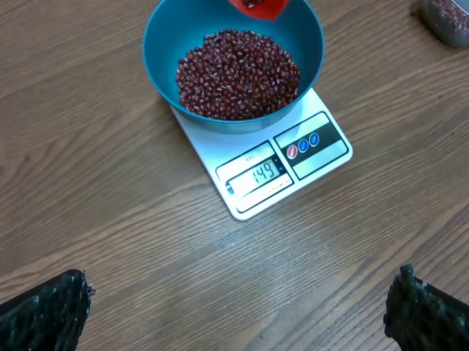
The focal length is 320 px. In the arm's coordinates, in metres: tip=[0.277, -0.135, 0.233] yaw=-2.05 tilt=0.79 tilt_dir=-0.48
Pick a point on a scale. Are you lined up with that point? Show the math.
Scale: at (306, 155)
Spot straight below the gripper: (240, 286)
Error right in the image ≈ 0.071 m
Error up in the image ≈ 0.137 m
Image right, in the arm's axes = (cos(yaw), sin(yaw)) = (cos(-2.05), sin(-2.05)) = (-0.461, -0.887)
Image up, in the arm's axes = (-sin(yaw), cos(yaw)) = (0.887, -0.461)
Move = error right × image right + error up × image up = 0.071 × (-0.461, -0.887) + 0.137 × (0.887, -0.461) = (0.089, -0.126) m
Target = tip + move = (0.277, -0.135) + (0.089, -0.126) = (0.366, -0.261) m
Distance to move = √(0.089² + (-0.126)²) = 0.154 m
Lined up (within 0.02 m)? 0.154 ≥ 0.02, so no
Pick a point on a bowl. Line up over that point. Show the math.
Bowl: at (153, 54)
Spot straight below the gripper: (240, 286)
Error right in the image ≈ -0.085 m
Error up in the image ≈ 0.209 m
Image right, in the arm's axes = (cos(yaw), sin(yaw)) = (cos(-2.05), sin(-2.05)) = (-0.461, -0.887)
Image up, in the arm's axes = (-sin(yaw), cos(yaw)) = (0.887, -0.461)
Move = error right × image right + error up × image up = -0.085 × (-0.461, -0.887) + 0.209 × (0.887, -0.461) = (0.225, -0.021) m
Target = tip + move = (0.277, -0.135) + (0.225, -0.021) = (0.502, -0.156) m
Distance to move = √(0.225² + (-0.021)²) = 0.226 m
Already lined up (within 0.02 m)? 0.226 ≥ 0.02, so no
